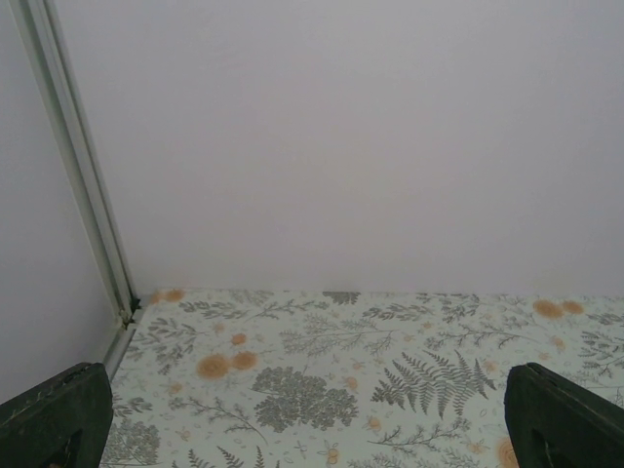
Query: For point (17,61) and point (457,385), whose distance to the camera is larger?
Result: Point (457,385)
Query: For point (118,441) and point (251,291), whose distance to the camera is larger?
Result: Point (251,291)
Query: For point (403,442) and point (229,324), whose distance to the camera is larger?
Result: Point (229,324)
